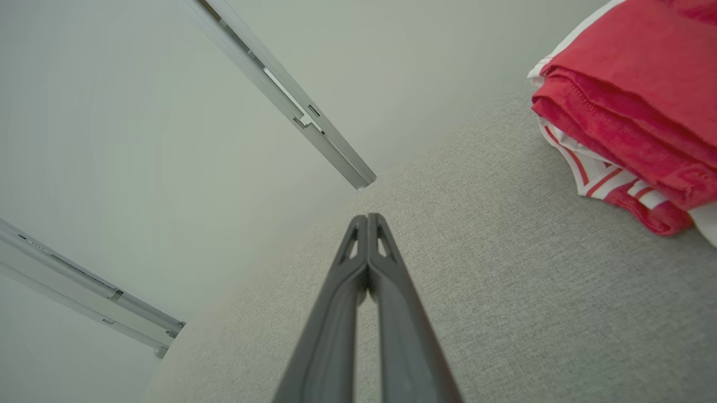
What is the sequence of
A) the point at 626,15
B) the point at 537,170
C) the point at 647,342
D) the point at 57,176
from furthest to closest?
the point at 57,176 → the point at 537,170 → the point at 626,15 → the point at 647,342

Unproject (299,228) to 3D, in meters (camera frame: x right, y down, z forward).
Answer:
(-0.188, 0.095, 0.887)

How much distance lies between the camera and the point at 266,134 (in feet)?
2.387

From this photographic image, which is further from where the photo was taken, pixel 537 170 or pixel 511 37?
pixel 511 37

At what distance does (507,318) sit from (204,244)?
0.971m

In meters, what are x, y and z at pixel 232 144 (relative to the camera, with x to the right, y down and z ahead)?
(-0.338, -0.147, 0.743)

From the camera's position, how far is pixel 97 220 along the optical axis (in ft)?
2.869

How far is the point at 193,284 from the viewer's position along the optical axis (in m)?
1.025

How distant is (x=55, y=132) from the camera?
2.363 ft

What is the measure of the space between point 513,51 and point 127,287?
1.478 metres

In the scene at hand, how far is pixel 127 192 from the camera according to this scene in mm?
819

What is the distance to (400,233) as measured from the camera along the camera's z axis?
12.08 inches

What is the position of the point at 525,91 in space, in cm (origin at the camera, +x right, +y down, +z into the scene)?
(21.5, -13.9, 35.1)

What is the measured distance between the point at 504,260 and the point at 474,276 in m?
0.025

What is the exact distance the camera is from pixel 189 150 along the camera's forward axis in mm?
751

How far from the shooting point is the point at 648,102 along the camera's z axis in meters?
0.137

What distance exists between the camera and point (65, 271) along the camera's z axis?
3.092 feet

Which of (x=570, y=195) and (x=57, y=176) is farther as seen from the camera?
(x=57, y=176)

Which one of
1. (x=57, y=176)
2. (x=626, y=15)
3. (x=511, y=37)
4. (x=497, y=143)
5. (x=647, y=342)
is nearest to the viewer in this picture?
(x=647, y=342)

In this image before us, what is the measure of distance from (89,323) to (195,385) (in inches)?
35.61

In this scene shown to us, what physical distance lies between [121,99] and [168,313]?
87.0 cm

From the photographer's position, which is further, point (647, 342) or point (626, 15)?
point (626, 15)

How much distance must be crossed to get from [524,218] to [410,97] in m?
0.525
